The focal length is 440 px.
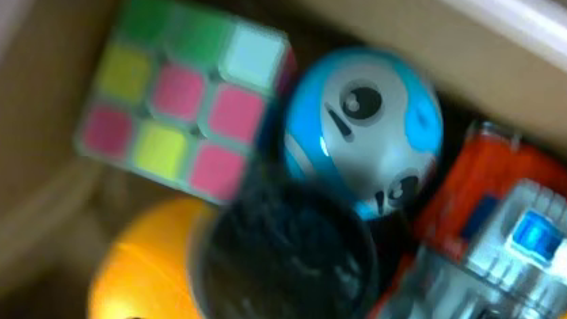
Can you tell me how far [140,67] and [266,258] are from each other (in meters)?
0.077

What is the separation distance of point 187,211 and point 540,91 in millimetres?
111

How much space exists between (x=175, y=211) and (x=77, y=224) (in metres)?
0.091

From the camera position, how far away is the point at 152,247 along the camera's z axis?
13.8 cm

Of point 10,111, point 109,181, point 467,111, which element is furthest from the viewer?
point 109,181

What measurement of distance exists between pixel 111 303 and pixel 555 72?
0.141m

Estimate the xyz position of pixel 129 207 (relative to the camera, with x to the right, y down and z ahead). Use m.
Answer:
(-0.072, 0.022, 0.208)

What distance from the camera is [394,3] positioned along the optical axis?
11.9 centimetres

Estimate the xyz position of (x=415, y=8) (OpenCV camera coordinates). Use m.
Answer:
(0.035, -0.039, 0.115)

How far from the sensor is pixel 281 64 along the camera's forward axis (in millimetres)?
146

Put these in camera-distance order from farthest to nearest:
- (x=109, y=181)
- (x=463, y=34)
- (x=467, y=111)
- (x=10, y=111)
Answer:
(x=109, y=181) → (x=467, y=111) → (x=10, y=111) → (x=463, y=34)

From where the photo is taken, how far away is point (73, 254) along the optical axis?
0.209 meters

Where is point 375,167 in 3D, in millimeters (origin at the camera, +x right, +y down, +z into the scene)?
(29, 3, 140)

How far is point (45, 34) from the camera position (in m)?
0.136

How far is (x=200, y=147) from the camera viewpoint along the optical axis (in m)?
0.148

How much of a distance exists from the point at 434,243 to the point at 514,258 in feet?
0.073

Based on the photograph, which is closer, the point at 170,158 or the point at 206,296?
the point at 206,296

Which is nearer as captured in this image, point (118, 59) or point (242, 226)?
point (242, 226)

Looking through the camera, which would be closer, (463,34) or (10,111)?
(463,34)

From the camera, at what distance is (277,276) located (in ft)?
0.423

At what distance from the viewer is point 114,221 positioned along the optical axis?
0.683ft

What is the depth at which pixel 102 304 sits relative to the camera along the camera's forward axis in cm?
14.1

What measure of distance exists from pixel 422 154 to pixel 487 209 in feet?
0.086
